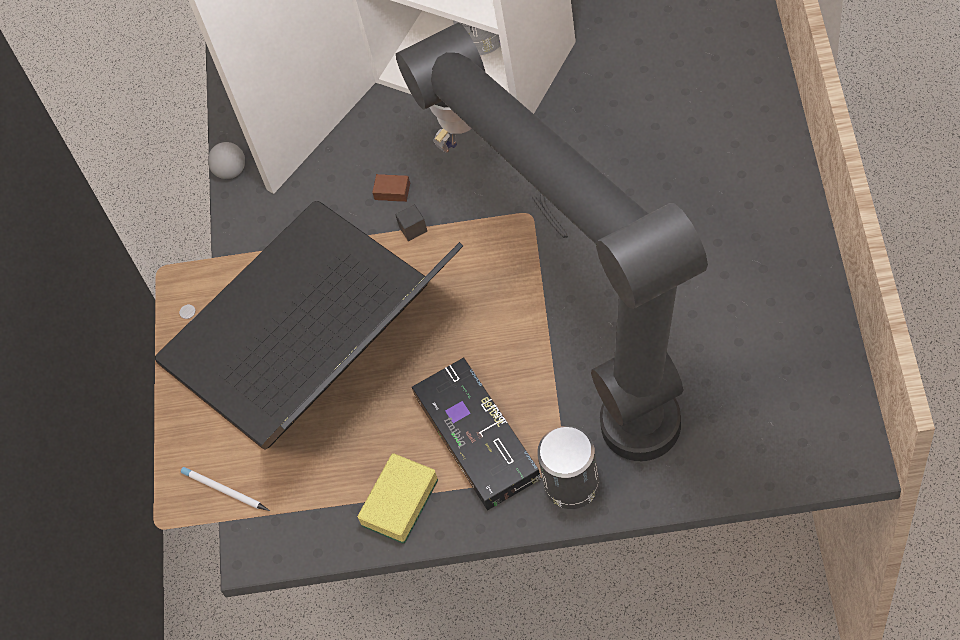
Query: How far from the camera would you say the box @ (476, 433) is? In metres, please. A rough figure will do.
Result: That's 2.3 meters.
Query: How far from the camera would you say the sponge @ (398, 498) is? In metres, please. A rough figure will do.
Result: That's 2.2 meters.
Query: How far from the camera would you say the block @ (411, 222) is? In metres, please. A rough figure will do.
Result: That's 2.5 meters.
Query: How far from the camera would you say the spot at (531, 631) is? In metres, please. A rough figure will do.
Result: That's 3.1 meters.
Query: How far from the camera would you say the spot at (395, 285) is? In metres, please. A rough figure will do.
Result: That's 2.4 meters.
Query: How far from the camera would you say the spot at (494, 572) is? In metres, please. A rough figure will do.
Result: That's 3.2 meters.
Query: What depth would a depth sensor at the camera report for the spot at (319, 328)? In metres, please. A rough figure will do.
Result: 2.4 meters.
